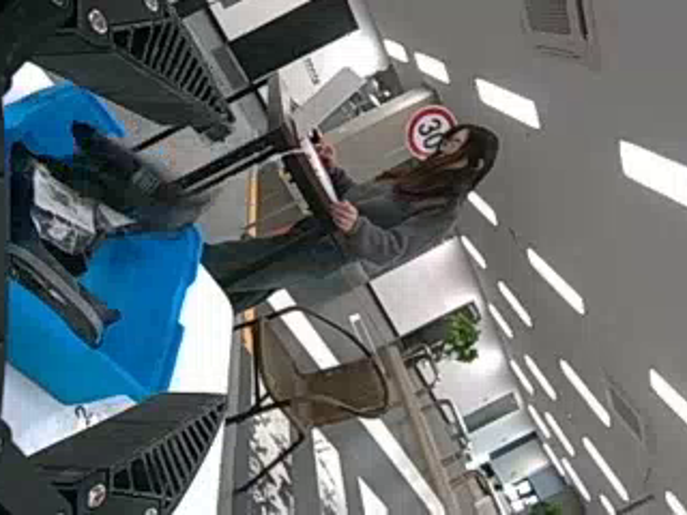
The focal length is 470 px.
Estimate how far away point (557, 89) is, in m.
3.610
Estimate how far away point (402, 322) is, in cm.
929.5
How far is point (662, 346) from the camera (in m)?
3.858
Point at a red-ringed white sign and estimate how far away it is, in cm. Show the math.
Location: (432, 121)
Edge pixels: (411, 150), (443, 107)
Size in the image = √((443 − 411)² + (150 − 107)²) = 54 px
Physical size ≈ 45.2 cm
Distance = focal length × physical size ÷ size in the image = 470 × 45.2 ÷ 54 = 393.4 cm
